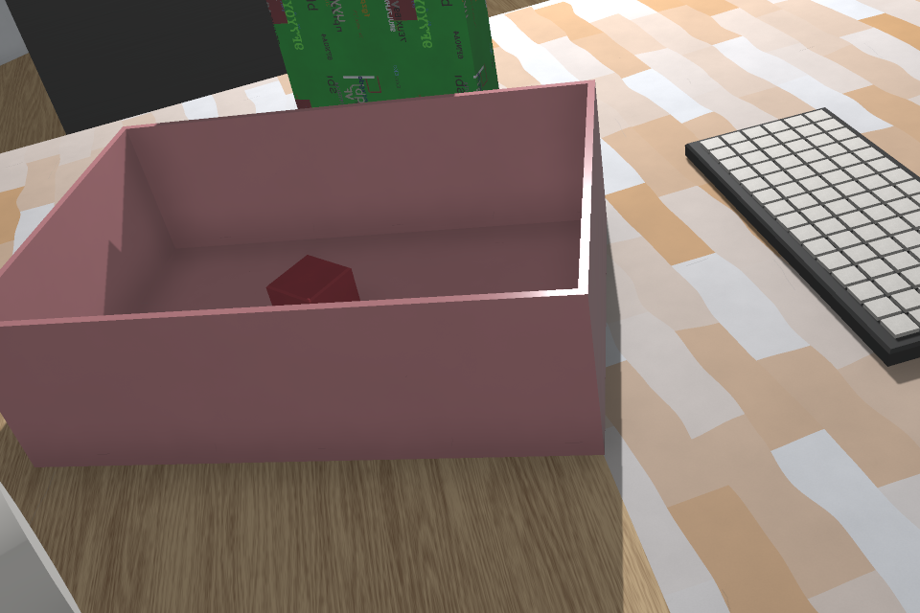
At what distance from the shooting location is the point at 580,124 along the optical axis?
716mm

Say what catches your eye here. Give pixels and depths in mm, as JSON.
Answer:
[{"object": "keyboard", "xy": [831, 217], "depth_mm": 694}]

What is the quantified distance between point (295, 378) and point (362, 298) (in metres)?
0.18

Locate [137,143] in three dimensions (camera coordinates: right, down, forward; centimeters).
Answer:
(-26.2, -13.3, 77.5)

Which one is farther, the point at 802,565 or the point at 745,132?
the point at 745,132

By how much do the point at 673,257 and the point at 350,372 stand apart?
0.28 m

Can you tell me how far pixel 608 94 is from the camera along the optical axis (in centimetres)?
94.7

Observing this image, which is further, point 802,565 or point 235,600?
point 235,600

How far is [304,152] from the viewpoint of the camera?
2.498 feet

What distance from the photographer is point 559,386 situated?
53.8 cm

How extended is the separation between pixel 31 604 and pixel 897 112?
0.77 meters

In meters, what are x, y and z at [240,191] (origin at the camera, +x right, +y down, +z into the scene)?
(-0.182, -0.096, 0.792)

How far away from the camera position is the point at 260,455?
0.61 m

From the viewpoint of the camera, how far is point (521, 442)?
569 millimetres

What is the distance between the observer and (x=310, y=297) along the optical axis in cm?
66.4

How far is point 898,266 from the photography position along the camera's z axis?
635 millimetres

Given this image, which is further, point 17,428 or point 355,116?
point 355,116

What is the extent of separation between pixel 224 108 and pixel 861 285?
726 millimetres
